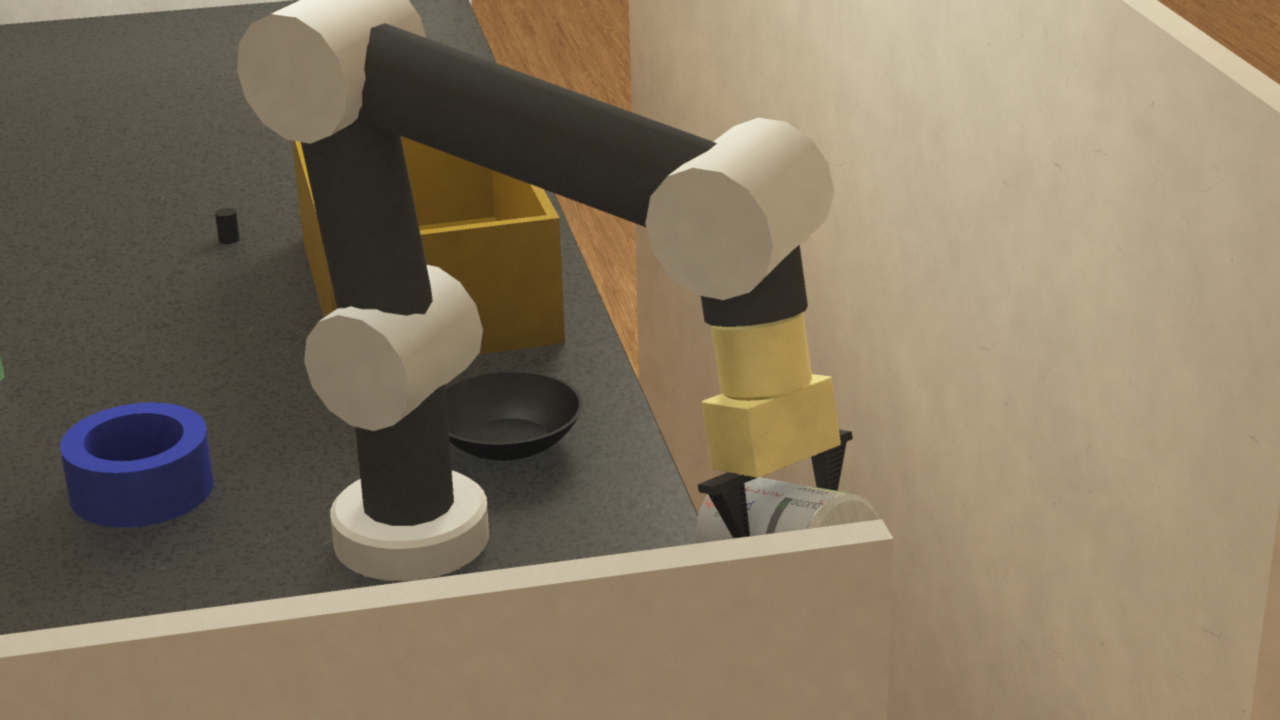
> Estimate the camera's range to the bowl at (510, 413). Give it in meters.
1.70
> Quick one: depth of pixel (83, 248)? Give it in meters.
2.04
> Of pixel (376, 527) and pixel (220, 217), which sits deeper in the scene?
pixel (220, 217)
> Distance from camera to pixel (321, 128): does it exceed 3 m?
No.
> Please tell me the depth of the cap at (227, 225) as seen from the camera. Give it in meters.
2.03
